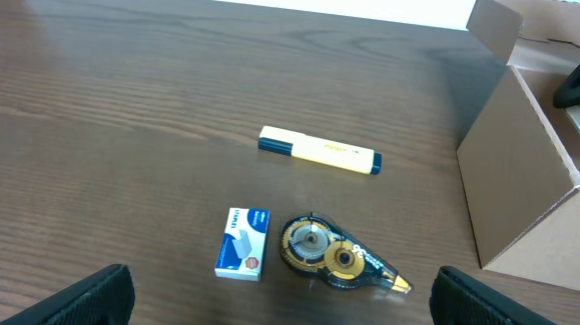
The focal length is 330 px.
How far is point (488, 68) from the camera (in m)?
0.458
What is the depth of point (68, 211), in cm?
25.6
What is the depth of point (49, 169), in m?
0.284
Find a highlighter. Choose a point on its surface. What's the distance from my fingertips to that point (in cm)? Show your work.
Where the fingertips would meet: at (276, 283), depth ≈ 9.5 cm
Highlighter: at (284, 142), depth ≈ 30.8 cm
Forward = object depth - fingertip depth = 30.8 - 9.5 = 21.3 cm
Right of the fingertips ≈ 0.6 cm
Down from the fingertips ≈ -5.9 cm
Total distance = √(forward² + right² + down²) = √(21.3² + 0.6² + (-5.9)²) = 22.1 cm
